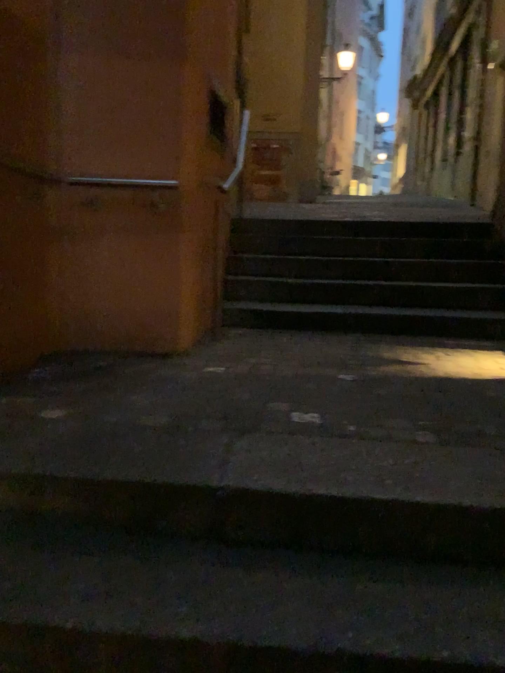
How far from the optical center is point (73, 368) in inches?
98.7

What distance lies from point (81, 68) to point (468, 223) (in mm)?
3518

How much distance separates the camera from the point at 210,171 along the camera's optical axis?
340 centimetres

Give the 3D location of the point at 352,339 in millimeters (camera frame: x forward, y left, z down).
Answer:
(3336, -601, 60)

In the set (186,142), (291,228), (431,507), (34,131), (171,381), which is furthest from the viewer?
(291,228)

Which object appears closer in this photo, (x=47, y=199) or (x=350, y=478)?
(x=350, y=478)

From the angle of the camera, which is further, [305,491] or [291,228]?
[291,228]

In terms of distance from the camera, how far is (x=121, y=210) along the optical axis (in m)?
2.71

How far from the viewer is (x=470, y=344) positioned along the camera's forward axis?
3.28 meters

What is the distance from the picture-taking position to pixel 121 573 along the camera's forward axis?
1.31 meters

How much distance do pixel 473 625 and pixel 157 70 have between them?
2503mm

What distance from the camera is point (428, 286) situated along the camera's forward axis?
399cm

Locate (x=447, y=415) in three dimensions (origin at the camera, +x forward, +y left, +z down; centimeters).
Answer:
(202, -71, 31)

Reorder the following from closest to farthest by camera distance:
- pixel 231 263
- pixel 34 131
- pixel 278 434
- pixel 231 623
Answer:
1. pixel 231 623
2. pixel 278 434
3. pixel 34 131
4. pixel 231 263

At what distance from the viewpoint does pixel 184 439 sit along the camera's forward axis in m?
1.73

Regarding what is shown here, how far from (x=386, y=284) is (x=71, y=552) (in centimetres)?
303

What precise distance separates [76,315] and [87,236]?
391 millimetres

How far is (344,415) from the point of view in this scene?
2.00 metres

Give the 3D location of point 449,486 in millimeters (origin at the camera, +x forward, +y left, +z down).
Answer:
(1471, -521, 413)

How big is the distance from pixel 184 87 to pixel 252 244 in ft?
6.31

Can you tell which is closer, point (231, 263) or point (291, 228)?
point (231, 263)

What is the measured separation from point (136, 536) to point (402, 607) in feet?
2.20

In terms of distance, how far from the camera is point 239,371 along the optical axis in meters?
2.54
